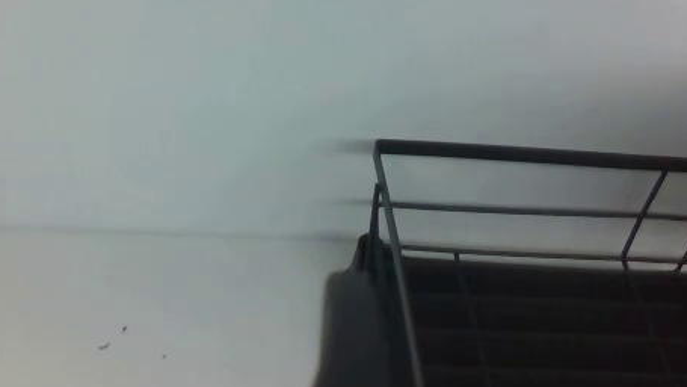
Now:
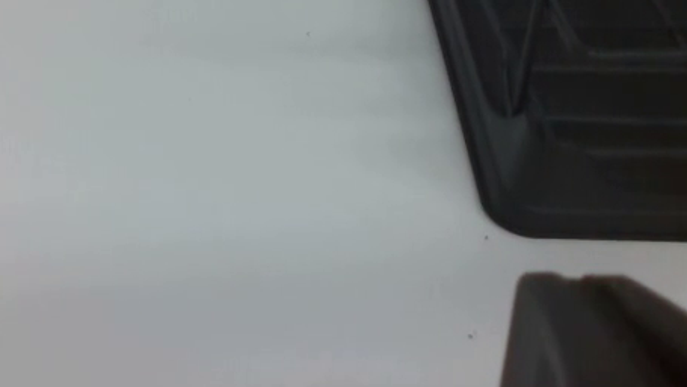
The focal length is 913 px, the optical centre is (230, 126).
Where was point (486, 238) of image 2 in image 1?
out of view
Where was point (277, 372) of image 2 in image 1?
out of view
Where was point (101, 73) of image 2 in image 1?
out of view
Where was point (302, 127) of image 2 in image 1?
out of view
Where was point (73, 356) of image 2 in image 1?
out of view
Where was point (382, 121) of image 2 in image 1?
out of view
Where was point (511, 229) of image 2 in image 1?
out of view
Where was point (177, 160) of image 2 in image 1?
out of view
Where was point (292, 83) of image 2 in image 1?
out of view
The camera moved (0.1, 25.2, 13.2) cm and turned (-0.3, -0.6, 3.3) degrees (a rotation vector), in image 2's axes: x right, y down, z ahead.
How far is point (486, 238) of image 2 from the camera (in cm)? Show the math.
In image 1: out of view, so can't triangulate
Depth by eye ≈ 32.1 cm
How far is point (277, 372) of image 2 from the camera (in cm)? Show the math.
In image 1: out of view, so can't triangulate
Depth by eye ≈ 27.8 cm
